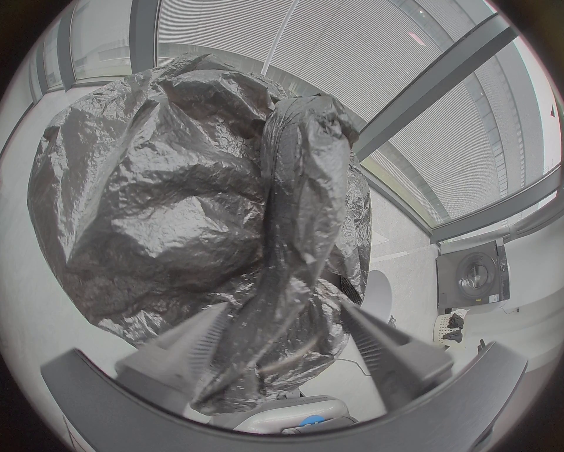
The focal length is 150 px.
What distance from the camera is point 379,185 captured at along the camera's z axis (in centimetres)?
95.5

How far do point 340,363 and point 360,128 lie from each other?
3.923 feet

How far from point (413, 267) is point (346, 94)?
1.258 meters

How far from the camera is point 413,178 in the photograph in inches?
33.69

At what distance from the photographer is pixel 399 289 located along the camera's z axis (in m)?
0.814

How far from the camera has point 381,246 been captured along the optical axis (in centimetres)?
83.9

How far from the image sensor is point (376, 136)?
0.595 m

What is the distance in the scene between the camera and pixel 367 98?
549 millimetres

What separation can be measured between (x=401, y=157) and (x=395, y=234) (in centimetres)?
53.1

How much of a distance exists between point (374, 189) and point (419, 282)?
0.864 metres

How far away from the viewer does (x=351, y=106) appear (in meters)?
0.609

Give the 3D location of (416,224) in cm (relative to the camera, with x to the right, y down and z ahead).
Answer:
(125.0, -2.1, 114.5)

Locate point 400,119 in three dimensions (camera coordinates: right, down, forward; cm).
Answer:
(52.0, -47.2, 47.5)

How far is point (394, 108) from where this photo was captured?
0.497m

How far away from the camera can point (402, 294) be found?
32.17 inches

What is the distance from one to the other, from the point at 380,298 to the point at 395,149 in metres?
0.842

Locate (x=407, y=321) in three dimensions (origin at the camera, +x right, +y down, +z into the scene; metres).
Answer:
(0.877, 0.665, 0.775)
